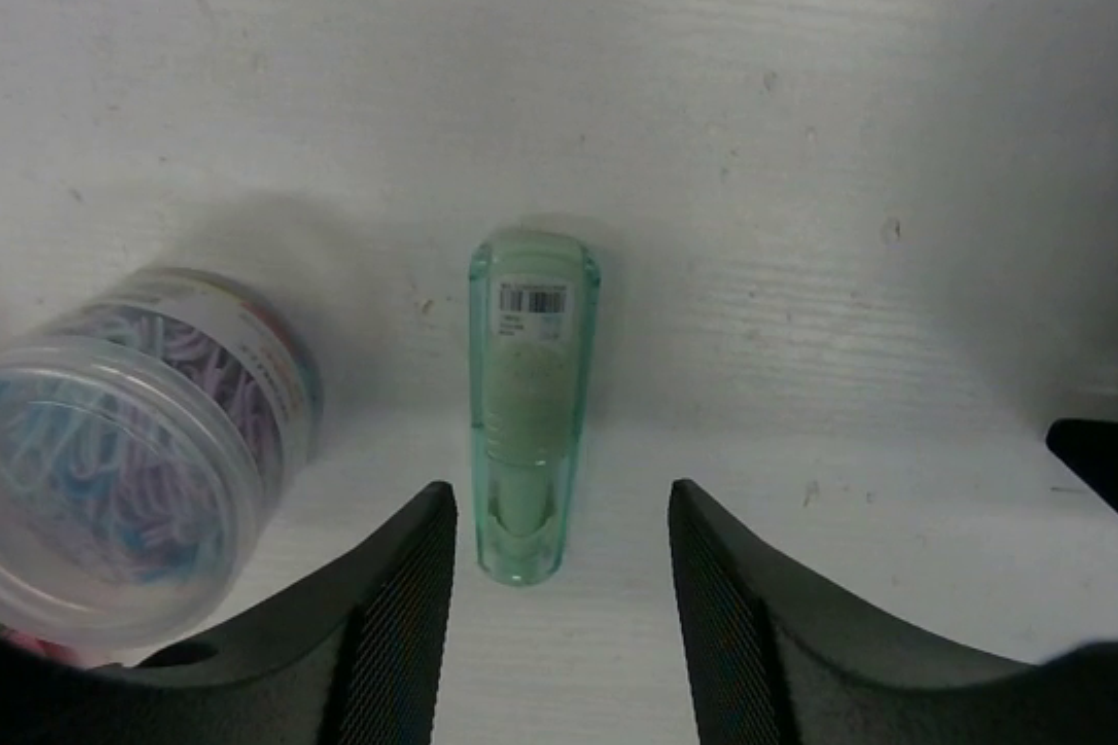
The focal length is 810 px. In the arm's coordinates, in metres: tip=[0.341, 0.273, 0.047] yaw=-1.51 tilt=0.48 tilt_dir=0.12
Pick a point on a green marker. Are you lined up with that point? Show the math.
Green marker: pixel (534, 276)
Going straight down, the gripper lands at: (568, 414)
Gap right in the image ≈ -0.006 m
Gap up in the image ≈ 0.031 m
Image right, in the arm's axes = (cos(yaw), sin(yaw)) = (cos(-1.51), sin(-1.51)) = (0.061, -0.998)
Image up, in the arm's axes = (-sin(yaw), cos(yaw)) = (0.998, 0.061)
Move = gap right × image right + gap up × image up = -0.006 × (0.061, -0.998) + 0.031 × (0.998, 0.061) = (0.031, 0.008) m
Target = tip + move = (0.341, 0.273) + (0.031, 0.008) = (0.372, 0.281) m
Length of the move = √(0.031² + 0.008²) = 0.032 m
Lined up (within 0.02 m)? 0.032 ≥ 0.02, so no
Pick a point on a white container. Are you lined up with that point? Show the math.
White container: pixel (93, 480)
Going straight down, the gripper lands at: (568, 414)
Gap right in the image ≈ -0.080 m
Gap up in the image ≈ 0.006 m, after correcting for the viewing angle (in raw pixels, the point is below the landing spot)
Image right, in the arm's axes = (cos(yaw), sin(yaw)) = (cos(-1.51), sin(-1.51)) = (0.061, -0.998)
Image up, in the arm's axes = (-sin(yaw), cos(yaw)) = (0.998, 0.061)
Move = gap right × image right + gap up × image up = -0.080 × (0.061, -0.998) + 0.006 × (0.998, 0.061) = (0.001, 0.080) m
Target = tip + move = (0.341, 0.273) + (0.001, 0.080) = (0.342, 0.353) m
Length of the move = √(0.001² + 0.080²) = 0.080 m
Lined up (within 0.02 m)? 0.080 ≥ 0.02, so no
